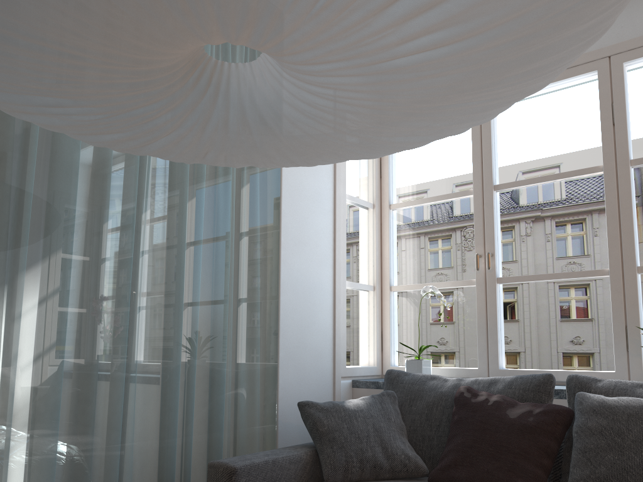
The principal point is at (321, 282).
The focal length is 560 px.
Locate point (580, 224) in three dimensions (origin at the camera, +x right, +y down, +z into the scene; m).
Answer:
(25.86, -5.77, 55.43)

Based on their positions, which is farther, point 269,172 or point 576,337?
point 576,337

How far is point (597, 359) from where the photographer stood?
175ft

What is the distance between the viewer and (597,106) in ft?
84.4

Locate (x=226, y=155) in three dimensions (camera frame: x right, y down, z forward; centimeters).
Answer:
(-24, -32, 139)

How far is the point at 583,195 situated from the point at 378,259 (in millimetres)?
58357

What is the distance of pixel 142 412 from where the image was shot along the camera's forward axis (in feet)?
7.05

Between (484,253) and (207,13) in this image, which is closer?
(207,13)

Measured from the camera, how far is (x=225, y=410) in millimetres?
2470

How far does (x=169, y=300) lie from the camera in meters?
2.28

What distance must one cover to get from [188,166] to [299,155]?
1.17 m

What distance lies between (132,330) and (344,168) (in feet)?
5.59

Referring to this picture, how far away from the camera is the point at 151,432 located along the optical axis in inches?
85.4

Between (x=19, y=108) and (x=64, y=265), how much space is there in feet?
2.87

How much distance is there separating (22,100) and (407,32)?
30.5 inches

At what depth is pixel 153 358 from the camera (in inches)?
86.7

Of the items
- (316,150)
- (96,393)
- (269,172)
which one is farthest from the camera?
(269,172)

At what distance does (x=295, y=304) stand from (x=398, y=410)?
76 cm

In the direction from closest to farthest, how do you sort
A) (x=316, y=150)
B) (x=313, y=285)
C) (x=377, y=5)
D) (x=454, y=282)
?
1. (x=377, y=5)
2. (x=316, y=150)
3. (x=313, y=285)
4. (x=454, y=282)

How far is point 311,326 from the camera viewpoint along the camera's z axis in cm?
298

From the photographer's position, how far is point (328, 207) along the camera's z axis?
3180 mm

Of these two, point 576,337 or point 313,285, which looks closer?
point 313,285

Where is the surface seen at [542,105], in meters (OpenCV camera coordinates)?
(10.83, -8.70, 27.17)
